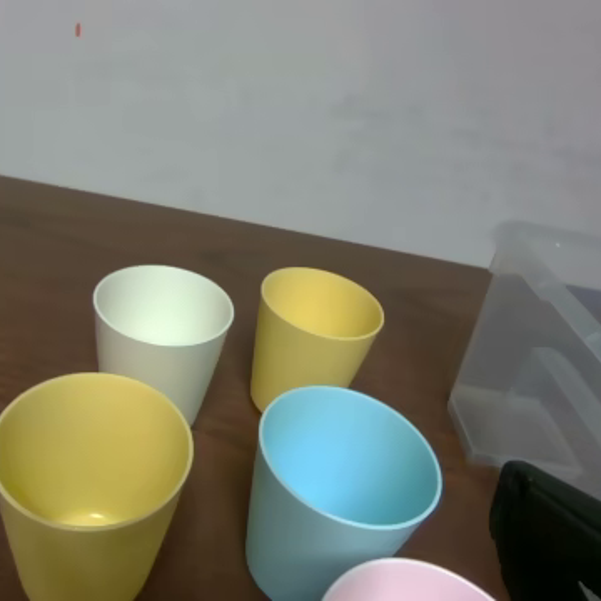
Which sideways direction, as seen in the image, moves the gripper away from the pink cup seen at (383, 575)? Left
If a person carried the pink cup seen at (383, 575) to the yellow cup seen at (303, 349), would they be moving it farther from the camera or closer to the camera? Farther
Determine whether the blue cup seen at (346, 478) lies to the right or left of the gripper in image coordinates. Right
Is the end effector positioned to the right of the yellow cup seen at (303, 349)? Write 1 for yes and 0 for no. 0
